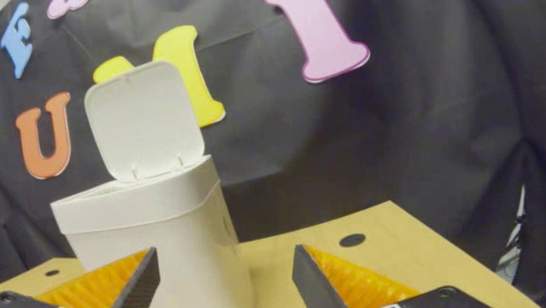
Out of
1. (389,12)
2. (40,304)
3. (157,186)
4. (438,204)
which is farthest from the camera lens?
(438,204)

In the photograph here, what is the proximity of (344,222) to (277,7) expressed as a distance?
1.963 ft

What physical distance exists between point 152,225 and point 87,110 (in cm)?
29.7

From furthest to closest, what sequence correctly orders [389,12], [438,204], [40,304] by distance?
1. [438,204]
2. [389,12]
3. [40,304]

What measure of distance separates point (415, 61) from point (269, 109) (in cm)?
37.5

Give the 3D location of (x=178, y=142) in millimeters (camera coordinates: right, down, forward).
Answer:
(-148, -20, 429)

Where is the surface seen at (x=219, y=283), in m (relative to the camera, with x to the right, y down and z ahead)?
(-0.053, 0.167, 0.285)

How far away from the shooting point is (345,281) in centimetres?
10.7

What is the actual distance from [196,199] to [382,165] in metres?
0.494

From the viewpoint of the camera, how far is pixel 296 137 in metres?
0.629

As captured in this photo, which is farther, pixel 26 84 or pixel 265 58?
pixel 26 84

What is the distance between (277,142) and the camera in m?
0.637

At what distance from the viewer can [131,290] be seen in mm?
93

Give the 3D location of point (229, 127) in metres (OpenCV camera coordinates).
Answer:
(-0.102, -0.071, 0.657)

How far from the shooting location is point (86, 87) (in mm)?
694

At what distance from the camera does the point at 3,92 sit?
70.4 centimetres

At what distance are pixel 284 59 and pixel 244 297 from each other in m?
0.539

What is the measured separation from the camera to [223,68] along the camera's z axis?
0.643 metres

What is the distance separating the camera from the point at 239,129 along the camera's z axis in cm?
65.1

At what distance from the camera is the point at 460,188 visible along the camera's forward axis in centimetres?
60.6

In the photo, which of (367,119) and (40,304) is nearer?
(40,304)

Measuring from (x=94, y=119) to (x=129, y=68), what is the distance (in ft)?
1.088

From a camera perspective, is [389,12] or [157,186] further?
[389,12]
